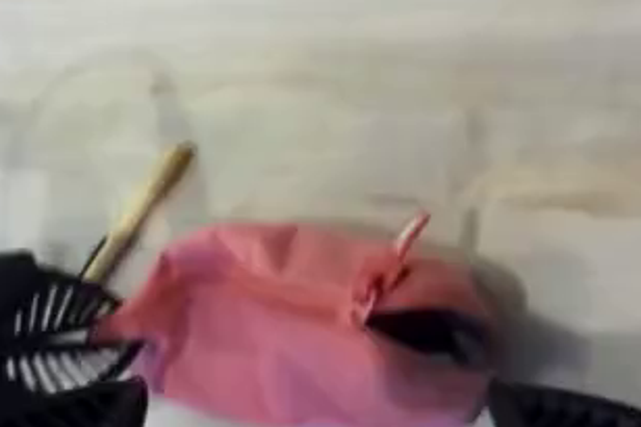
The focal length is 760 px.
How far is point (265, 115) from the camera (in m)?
0.427
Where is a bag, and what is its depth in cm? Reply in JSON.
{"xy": [304, 328], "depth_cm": 33.3}
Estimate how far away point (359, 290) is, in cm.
30.7
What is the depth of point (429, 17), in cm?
37.3
